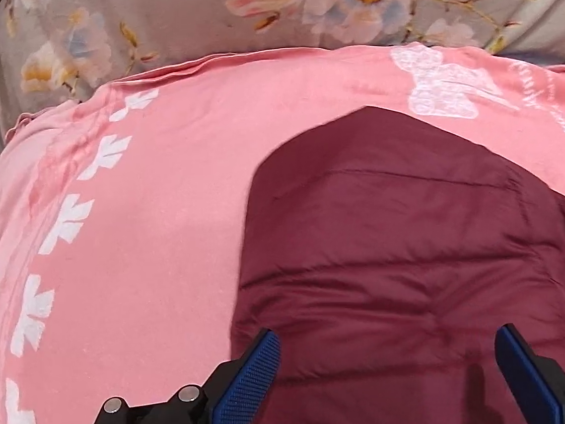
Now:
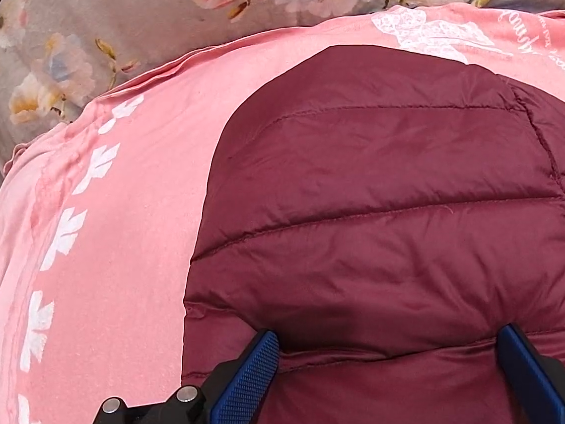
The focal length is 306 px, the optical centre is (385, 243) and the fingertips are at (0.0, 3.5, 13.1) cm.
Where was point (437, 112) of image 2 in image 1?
[453, 186]
